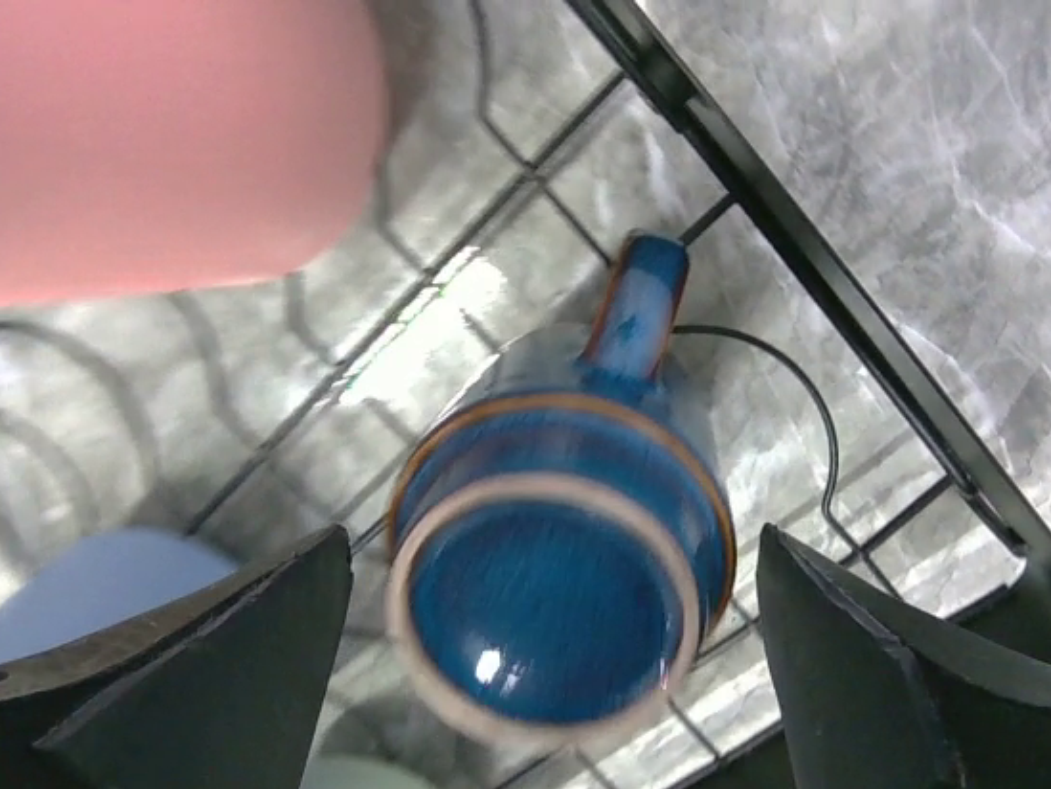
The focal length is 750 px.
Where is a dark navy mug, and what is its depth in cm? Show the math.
Position in the image: (558, 585)
Edge pixels: (390, 524), (713, 470)
Apparent size = √((713 − 390)² + (524 − 470)²) = 327 px
Real size ≈ 5.5 cm
Depth = focal length × real size / apparent size = 750 × 5.5 / 327 = 12.6 cm
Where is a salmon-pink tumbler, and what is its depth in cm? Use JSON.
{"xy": [146, 144], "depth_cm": 10.6}
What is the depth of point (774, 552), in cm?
13.6
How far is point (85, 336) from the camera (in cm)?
22.8
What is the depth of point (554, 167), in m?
0.193
